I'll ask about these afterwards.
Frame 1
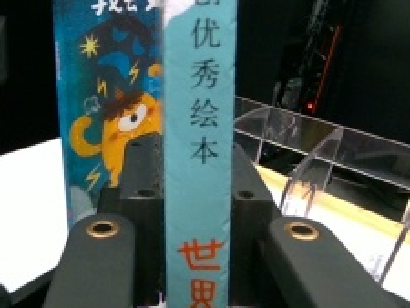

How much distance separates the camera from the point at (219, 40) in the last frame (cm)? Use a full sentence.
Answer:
The camera is 6 cm from the point at (219, 40) in the last frame.
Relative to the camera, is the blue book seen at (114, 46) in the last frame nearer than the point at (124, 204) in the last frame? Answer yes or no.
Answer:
no
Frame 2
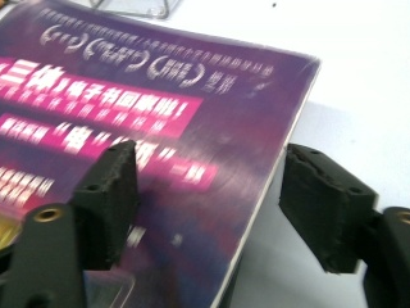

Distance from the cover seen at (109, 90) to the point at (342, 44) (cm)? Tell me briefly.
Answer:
I get 17 cm.
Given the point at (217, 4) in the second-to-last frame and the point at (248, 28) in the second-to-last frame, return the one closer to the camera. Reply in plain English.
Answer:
The point at (217, 4) in the second-to-last frame, by the look of it.
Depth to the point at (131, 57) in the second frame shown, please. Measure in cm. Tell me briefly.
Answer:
The depth is 14 cm.
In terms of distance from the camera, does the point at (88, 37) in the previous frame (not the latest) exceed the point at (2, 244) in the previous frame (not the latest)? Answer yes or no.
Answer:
no
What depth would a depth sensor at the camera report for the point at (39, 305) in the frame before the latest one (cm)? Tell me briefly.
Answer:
It's roughly 6 cm from the lens.
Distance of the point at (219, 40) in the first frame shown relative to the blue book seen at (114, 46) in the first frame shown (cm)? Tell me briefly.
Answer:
Estimated: 27 cm.
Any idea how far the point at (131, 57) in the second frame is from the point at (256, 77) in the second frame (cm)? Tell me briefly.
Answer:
approx 7 cm
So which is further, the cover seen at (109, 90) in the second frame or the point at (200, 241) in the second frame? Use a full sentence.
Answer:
The cover seen at (109, 90) in the second frame lies farther out.
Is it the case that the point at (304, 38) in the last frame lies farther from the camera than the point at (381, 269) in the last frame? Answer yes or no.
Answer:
yes
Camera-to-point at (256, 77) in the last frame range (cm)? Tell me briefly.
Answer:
14 cm, roughly.
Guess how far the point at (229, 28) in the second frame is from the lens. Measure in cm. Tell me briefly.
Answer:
Approximately 23 cm.
